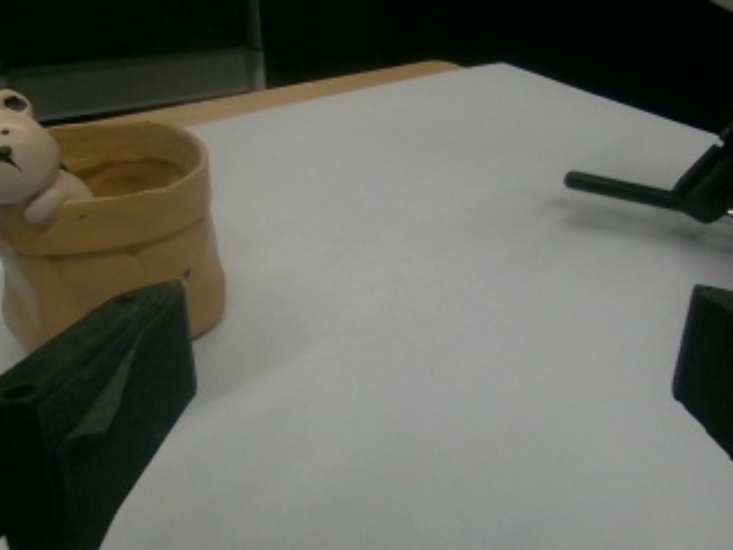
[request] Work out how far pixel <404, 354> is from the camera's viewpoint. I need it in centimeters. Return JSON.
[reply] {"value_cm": 21.8}
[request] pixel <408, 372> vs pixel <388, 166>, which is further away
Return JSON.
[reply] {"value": "pixel <388, 166>"}
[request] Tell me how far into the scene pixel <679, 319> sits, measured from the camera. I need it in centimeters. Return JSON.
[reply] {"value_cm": 25.0}
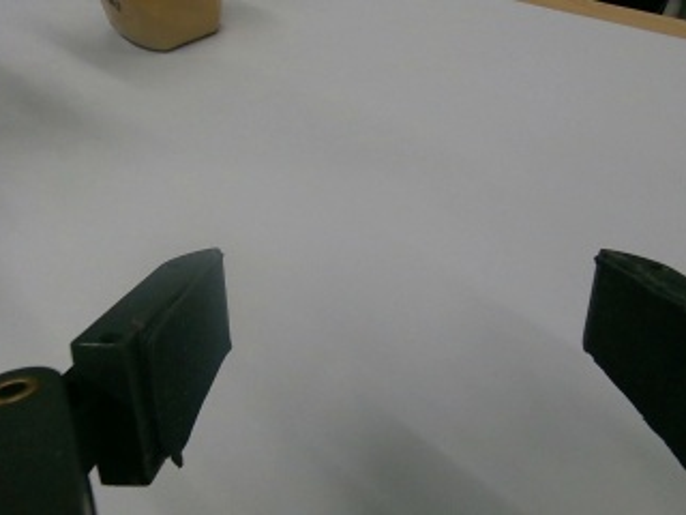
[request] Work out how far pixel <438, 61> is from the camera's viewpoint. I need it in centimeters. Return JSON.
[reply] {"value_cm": 28.8}
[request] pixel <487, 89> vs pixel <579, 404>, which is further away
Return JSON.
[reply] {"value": "pixel <487, 89>"}
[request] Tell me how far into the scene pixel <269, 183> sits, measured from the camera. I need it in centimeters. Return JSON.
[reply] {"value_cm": 21.5}
